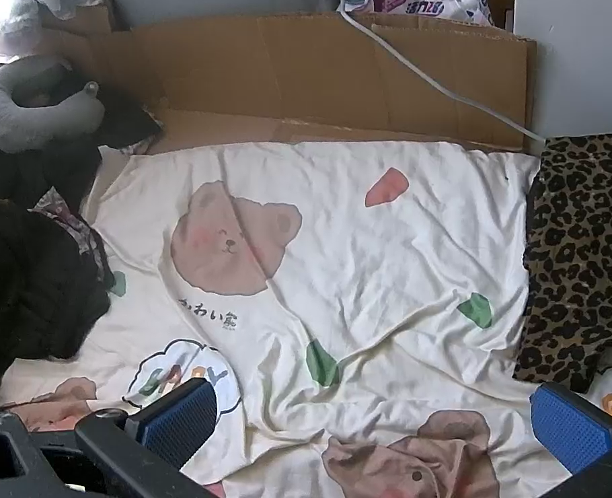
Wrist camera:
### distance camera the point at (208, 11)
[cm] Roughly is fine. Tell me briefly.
Roughly 82 cm.

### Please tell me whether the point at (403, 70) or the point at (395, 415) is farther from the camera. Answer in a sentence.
It would be the point at (403, 70).

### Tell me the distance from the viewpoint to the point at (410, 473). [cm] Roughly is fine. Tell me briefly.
Around 50 cm.

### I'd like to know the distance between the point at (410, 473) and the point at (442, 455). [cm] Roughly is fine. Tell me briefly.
Straight line: 4 cm.

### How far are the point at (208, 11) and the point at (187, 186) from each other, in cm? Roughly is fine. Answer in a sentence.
I get 32 cm.

